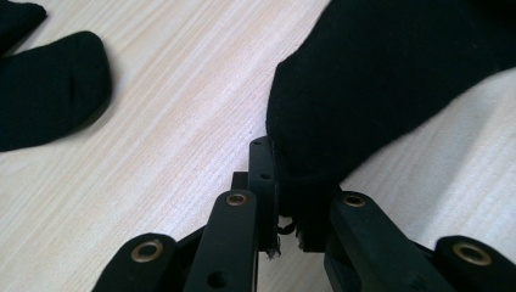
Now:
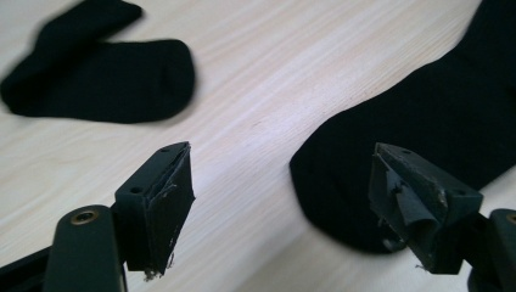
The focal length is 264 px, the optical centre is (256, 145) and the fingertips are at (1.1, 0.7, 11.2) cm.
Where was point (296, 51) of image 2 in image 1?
[223, 8]
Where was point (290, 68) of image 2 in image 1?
[219, 29]
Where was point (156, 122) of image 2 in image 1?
[75, 133]
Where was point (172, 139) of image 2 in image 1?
[96, 149]
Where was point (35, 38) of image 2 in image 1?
out of view
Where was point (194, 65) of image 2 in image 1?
[108, 55]
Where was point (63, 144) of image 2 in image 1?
out of view
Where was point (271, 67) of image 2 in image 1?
[198, 34]
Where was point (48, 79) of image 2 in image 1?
out of view
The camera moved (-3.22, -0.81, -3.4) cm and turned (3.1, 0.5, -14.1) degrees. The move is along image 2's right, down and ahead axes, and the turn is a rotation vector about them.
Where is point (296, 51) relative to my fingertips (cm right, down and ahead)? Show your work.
Same point in image 1: (223, 8)
Lens distortion: small
With the camera's turn undone = (223, 8) rotated by (-3.1, -0.5, 14.1) degrees = (253, 21)
Shift in x = 253 - 296 = -43 px
Pixels from centre = 253 - 256 = -3 px
Depth = (focal length · move right - pixels from centre · move ahead) / shift = (264 · (-3.22) - (-3) · (-3.4)) / (-43) = (-850.08 - 10.2) / (-43) = -860.28 / (-43) = 20.0 cm
Right of the camera = (x - centre x) · depth / focal length = (296 - 256) · 20.0 / 264 = 3.0 cm
Down from the camera = (y - centre y) · depth / focal length = (51 - 145) · 20.0 / 264 = -7.1 cm
Offset = (right, down, depth) - fingertips = (3.0, -7.1, 20.0) - (1.1, 0.7, 11.2) = (1.9, -7.8, 8.8) cm
Between the fingers? no
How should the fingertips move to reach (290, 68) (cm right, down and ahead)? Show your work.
Same point in image 1: (219, 29)
Lens distortion: small
With the camera's turn undone = (219, 29) rotated by (-3.1, -0.5, 14.1) degrees = (245, 40)
Shift in x = 245 - 290 = -45 px
Pixels from centre = 245 - 256 = -11 px
Depth = (focal length · move right - pixels from centre · move ahead) / shift = (264 · (-3.22) - (-11) · (-3.4)) / (-45) = (-850.08 - 37.4) / (-45) = -887.48 / (-45) = 19.7 cm
Right of the camera = (x - centre x) · depth / focal length = (290 - 256) · 19.7 / 264 = 2.5 cm
Down from the camera = (y - centre y) · depth / focal length = (68 - 145) · 19.7 / 264 = -5.7 cm
Offset = (right, down, depth) - fingertips = (2.5, -5.7, 19.7) - (1.1, 0.7, 11.2) = (1.4, -6.4, 8.5) cm
Between the fingers? no
